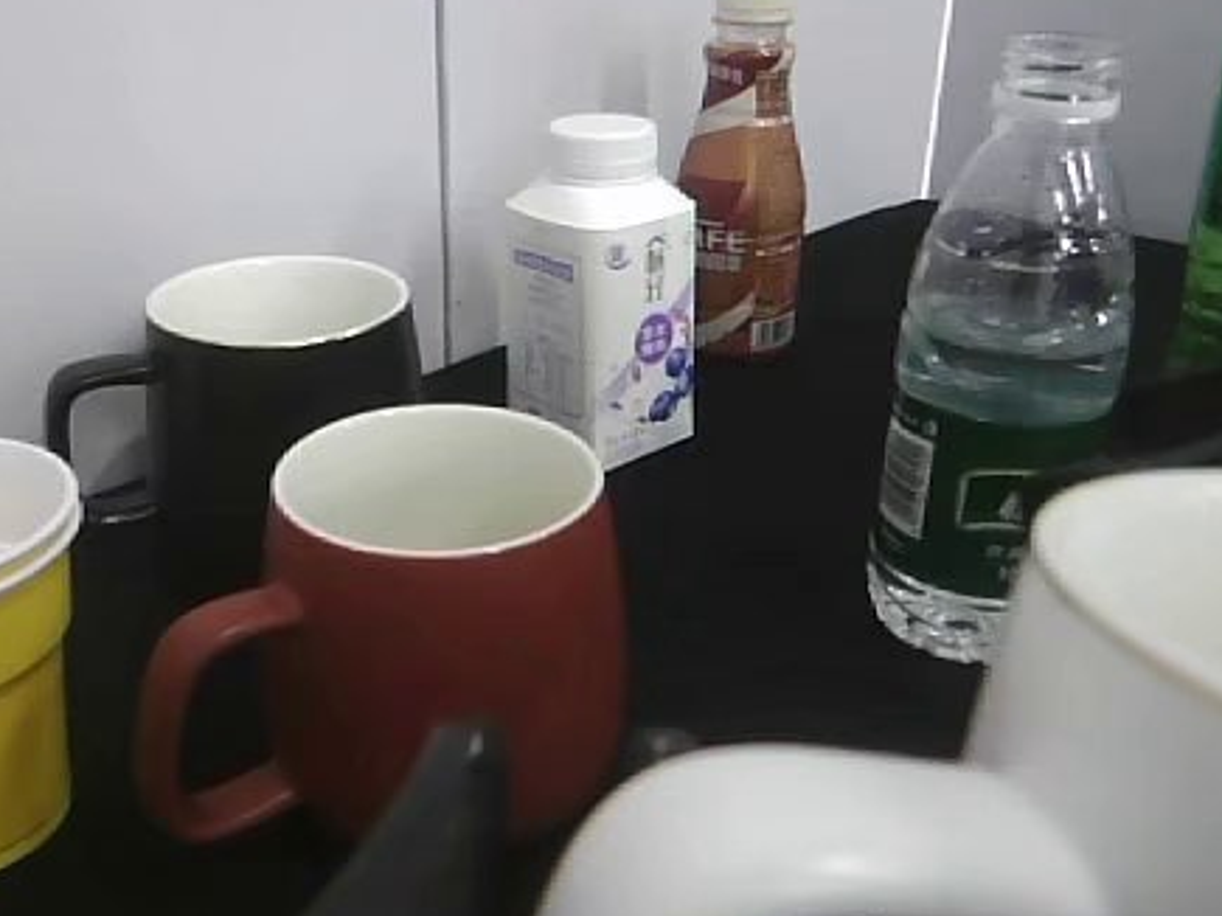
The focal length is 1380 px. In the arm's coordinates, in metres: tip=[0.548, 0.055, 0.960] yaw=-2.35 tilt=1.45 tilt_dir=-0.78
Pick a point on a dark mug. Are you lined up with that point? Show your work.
Dark mug: pixel (338, 347)
Going straight down, the gripper lands: below the picture
Gap right in the picture: about -0.056 m
Gap up in the picture: about 0.275 m
Picture right, in the arm's axes = (cos(yaw), sin(yaw)) = (cos(-2.35), sin(-2.35)) = (-0.703, -0.711)
Picture up, in the arm's axes = (-sin(yaw), cos(yaw)) = (0.711, -0.703)
Move = gap right * picture right + gap up * picture up = -0.056 * (-0.703, -0.711) + 0.275 * (0.711, -0.703) = (0.235, -0.154) m
Goal = tip + move = (0.548, 0.055) + (0.235, -0.154) = (0.783, -0.099) m
Distance to move = sqrt(0.235^2 + (-0.154)^2) = 0.281 m
Lined up (within 0.02 m)? 0.281 >= 0.02, so no
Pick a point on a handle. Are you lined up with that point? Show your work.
Handle: pixel (226, 622)
Going straight down, the gripper lands: below the picture
Gap right in the picture: about -0.065 m
Gap up in the picture: about 0.150 m
Picture right, in the arm's axes = (cos(yaw), sin(yaw)) = (cos(-2.35), sin(-2.35)) = (-0.703, -0.711)
Picture up, in the arm's axes = (-sin(yaw), cos(yaw)) = (0.711, -0.703)
Move = gap right * picture right + gap up * picture up = -0.065 * (-0.703, -0.711) + 0.150 * (0.711, -0.703) = (0.152, -0.059) m
Goal = tip + move = (0.548, 0.055) + (0.152, -0.059) = (0.700, -0.004) m
Distance to move = sqrt(0.152^2 + (-0.059)^2) = 0.163 m
Lined up (within 0.02 m)? 0.163 >= 0.02, so no
